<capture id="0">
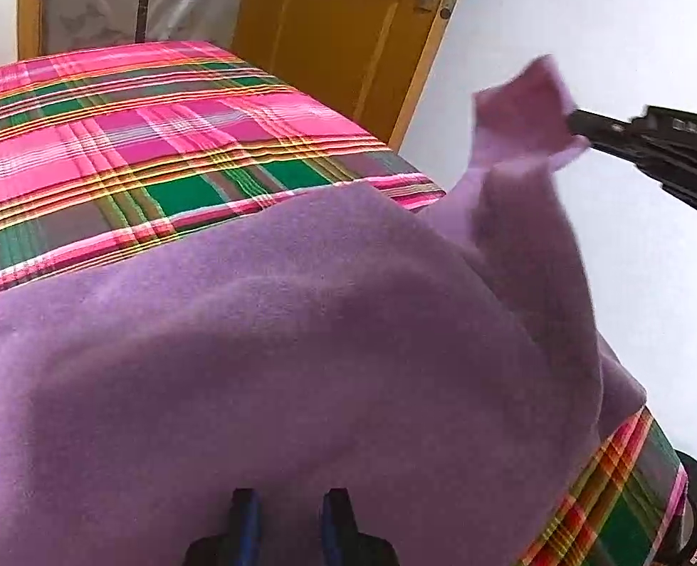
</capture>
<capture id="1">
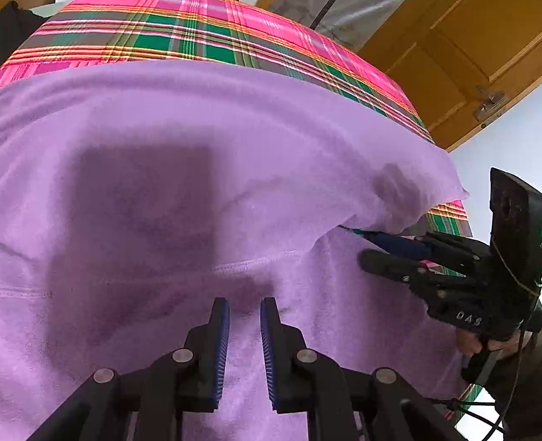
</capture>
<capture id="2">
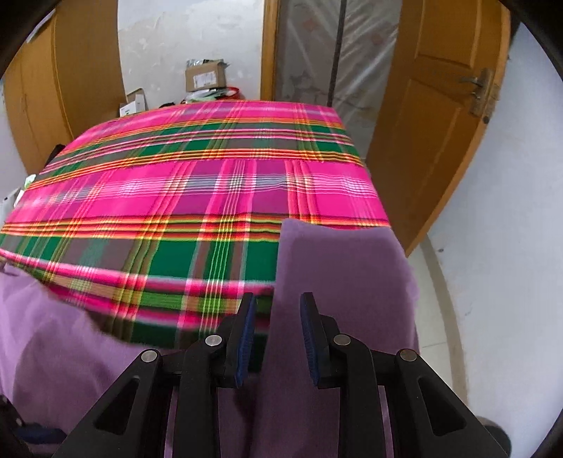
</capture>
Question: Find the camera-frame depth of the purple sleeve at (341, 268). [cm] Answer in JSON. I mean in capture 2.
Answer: {"result_cm": 16}

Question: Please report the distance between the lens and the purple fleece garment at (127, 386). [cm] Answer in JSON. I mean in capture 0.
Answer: {"result_cm": 11}

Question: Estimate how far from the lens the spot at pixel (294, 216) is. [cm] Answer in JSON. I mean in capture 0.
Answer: {"result_cm": 19}

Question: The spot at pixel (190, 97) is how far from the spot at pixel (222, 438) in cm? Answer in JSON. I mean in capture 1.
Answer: {"result_cm": 21}

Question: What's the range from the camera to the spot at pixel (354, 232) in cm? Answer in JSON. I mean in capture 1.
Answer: {"result_cm": 21}

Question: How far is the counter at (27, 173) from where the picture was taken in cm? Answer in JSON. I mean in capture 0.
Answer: {"result_cm": 20}

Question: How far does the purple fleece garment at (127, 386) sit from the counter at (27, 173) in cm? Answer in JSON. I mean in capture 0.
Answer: {"result_cm": 18}

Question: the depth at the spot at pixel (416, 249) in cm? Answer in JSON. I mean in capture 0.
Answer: {"result_cm": 19}

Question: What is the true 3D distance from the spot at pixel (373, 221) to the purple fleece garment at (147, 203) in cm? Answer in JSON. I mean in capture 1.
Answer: {"result_cm": 17}

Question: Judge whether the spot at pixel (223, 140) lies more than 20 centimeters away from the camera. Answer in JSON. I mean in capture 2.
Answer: {"result": true}

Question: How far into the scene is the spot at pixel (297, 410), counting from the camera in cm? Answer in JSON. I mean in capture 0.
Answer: {"result_cm": 13}

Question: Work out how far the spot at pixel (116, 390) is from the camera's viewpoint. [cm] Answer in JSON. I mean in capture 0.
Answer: {"result_cm": 11}

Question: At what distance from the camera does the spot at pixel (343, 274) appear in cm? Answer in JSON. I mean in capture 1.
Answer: {"result_cm": 18}

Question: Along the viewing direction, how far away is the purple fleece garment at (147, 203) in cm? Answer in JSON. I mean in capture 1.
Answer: {"result_cm": 13}

